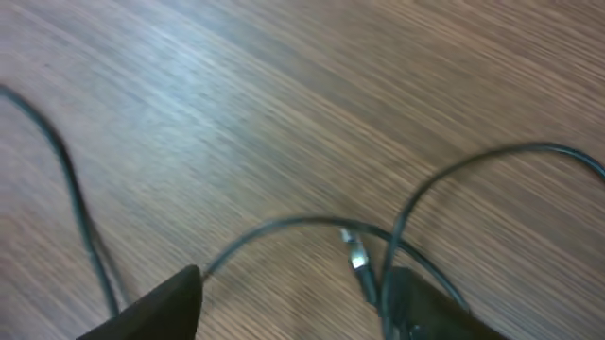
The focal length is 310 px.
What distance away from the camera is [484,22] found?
149 millimetres

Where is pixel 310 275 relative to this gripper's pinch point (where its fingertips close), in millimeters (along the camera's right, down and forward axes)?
(5, 14, 47)

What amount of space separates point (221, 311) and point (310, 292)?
1.69 inches

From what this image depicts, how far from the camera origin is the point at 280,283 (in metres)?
0.142

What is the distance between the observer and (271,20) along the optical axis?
16.2cm

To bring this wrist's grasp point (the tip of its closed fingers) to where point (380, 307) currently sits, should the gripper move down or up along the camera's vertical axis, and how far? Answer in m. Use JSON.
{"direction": "down", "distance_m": 0.026}

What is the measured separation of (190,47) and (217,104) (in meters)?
0.037

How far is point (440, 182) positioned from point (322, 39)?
0.301 feet

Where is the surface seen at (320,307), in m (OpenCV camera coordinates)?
(0.010, 0.063, 0.139)

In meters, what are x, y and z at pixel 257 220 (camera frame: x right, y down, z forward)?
(-0.020, 0.025, 0.148)

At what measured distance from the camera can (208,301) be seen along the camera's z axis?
14.5cm

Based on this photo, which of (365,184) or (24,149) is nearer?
(365,184)

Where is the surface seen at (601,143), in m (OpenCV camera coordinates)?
(0.135, -0.012, 0.136)

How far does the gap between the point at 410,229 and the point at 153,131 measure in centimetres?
13.7

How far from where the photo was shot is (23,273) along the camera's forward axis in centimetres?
15.7

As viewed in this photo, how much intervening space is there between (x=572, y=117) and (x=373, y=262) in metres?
0.112

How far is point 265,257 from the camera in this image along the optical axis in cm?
14.5

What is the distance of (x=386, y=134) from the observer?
5.77 inches

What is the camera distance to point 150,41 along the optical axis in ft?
0.552

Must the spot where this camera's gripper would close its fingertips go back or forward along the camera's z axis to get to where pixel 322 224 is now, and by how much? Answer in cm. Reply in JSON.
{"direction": "forward", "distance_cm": 4.9}

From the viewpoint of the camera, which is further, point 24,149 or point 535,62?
point 24,149

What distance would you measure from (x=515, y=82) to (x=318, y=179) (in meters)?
0.104

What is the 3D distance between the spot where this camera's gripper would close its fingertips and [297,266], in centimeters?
4.9

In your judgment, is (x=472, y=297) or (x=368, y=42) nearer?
(x=472, y=297)

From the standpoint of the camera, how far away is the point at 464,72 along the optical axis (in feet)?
0.481
